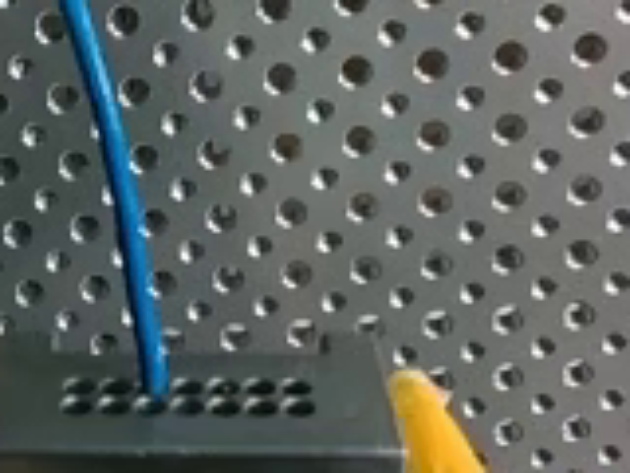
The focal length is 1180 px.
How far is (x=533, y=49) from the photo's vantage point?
31.9 centimetres

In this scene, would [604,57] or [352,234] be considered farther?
[352,234]

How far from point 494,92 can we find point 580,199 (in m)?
0.042

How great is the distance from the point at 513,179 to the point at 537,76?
3.0 cm

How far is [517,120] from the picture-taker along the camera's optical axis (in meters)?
0.332

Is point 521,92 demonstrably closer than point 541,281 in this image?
Yes

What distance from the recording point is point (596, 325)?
1.170 feet

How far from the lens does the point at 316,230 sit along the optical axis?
1.116 feet

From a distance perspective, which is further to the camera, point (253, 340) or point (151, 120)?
point (253, 340)

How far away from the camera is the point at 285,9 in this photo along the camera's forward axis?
313mm

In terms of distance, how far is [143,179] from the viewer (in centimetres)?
33.1

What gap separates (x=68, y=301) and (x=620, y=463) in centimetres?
17.6

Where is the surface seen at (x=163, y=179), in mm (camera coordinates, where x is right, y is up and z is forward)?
(-43, 16, 331)

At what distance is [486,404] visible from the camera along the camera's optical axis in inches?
14.49

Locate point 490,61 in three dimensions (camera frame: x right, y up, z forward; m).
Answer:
(0.046, 0.046, 0.320)

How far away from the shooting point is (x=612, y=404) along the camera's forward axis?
0.372 meters

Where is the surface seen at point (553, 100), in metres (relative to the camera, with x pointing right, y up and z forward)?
(0.063, 0.036, 0.325)

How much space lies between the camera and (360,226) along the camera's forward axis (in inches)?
13.38

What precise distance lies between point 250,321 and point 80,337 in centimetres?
5.2

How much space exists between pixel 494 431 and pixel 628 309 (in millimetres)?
55

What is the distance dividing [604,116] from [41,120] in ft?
0.499
